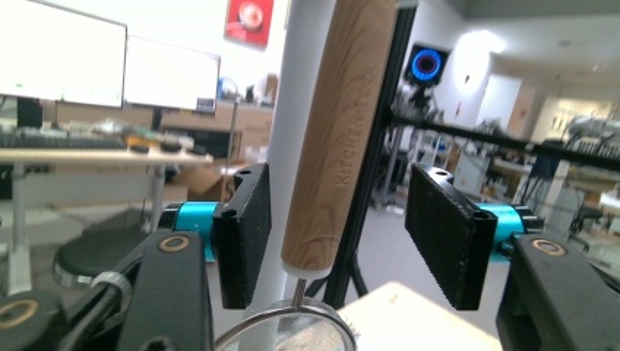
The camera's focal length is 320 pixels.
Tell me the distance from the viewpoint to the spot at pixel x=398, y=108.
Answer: About 1.296 m.
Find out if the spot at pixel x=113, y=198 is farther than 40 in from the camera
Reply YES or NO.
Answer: YES.
